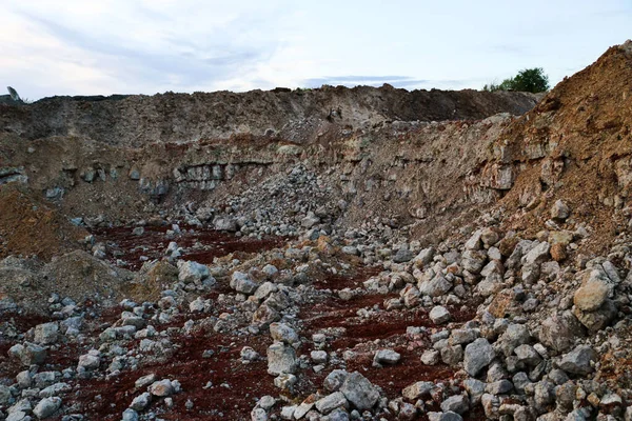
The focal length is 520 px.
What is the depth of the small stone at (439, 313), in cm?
810.2
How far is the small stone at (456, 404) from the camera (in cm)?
577.7
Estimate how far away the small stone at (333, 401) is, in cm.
583.8
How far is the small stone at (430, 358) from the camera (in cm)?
690.6
